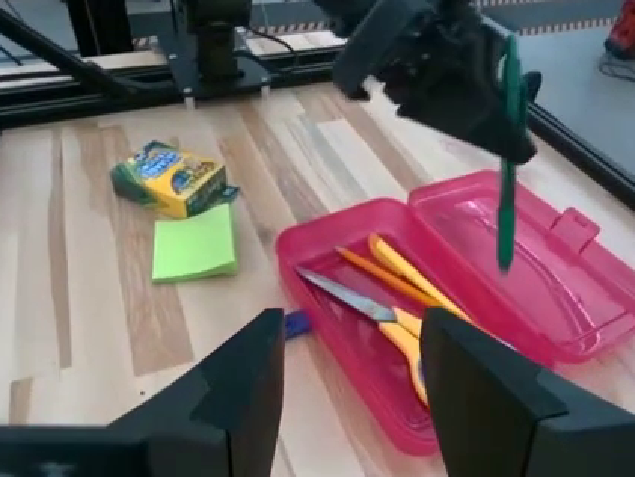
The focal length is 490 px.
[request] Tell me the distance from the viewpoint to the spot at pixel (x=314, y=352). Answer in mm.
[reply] 391
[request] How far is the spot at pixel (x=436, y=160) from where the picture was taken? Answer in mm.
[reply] 602
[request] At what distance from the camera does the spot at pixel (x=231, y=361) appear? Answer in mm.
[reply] 78
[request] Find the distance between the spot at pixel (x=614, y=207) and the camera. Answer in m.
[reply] 0.550
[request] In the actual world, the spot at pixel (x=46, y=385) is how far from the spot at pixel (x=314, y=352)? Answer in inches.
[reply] 8.0
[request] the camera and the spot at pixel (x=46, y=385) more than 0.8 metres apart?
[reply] No
